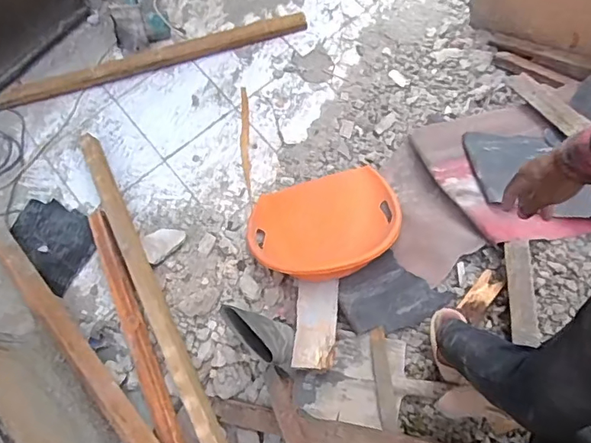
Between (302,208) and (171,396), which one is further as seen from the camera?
(302,208)

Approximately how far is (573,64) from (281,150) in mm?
941

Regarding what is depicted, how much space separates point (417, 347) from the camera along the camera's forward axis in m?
1.345

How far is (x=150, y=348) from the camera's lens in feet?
4.761

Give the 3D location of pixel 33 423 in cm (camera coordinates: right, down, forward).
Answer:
(-64.3, 49.5, 122.1)

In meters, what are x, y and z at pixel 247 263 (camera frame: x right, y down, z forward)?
(-0.146, 0.128, 1.504)

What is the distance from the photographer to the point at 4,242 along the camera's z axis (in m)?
1.684

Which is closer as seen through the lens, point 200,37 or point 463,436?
point 463,436

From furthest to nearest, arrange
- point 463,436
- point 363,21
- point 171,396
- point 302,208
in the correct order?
point 363,21 → point 302,208 → point 171,396 → point 463,436

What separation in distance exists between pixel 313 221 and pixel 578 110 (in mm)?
808

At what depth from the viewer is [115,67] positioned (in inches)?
73.21

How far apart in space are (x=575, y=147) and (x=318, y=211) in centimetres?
109.5

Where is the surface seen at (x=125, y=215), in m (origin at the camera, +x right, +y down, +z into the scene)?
(-0.559, -0.019, 1.639)

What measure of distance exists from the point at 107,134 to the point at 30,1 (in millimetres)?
531

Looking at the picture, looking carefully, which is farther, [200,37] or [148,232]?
[200,37]

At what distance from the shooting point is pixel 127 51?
1.879 metres

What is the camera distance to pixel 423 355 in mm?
1334

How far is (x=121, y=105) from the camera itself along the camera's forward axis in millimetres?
1870

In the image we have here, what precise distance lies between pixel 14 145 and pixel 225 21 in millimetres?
933

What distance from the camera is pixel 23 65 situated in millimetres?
1900

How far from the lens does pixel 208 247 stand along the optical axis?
159.3 cm

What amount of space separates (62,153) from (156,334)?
825 mm

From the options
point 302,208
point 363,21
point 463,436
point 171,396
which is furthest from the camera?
point 363,21
